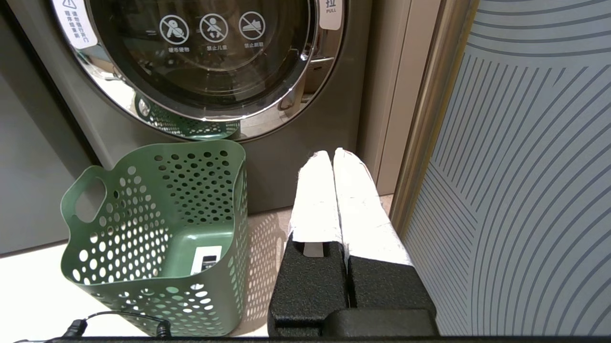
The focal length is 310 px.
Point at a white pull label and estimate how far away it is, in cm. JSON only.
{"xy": [70, 24], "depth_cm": 53.8}
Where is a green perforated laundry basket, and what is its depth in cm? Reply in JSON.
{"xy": [153, 257], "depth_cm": 76.8}
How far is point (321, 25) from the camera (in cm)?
63.1
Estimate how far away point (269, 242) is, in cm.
88.0
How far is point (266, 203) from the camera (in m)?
0.942
